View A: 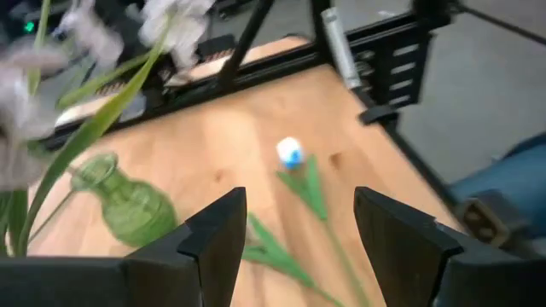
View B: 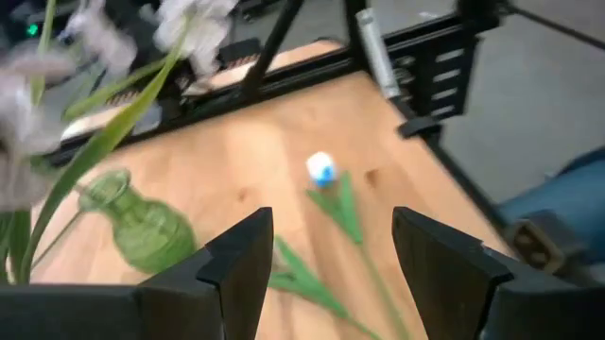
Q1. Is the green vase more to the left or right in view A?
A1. left

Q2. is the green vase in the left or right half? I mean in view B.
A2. left

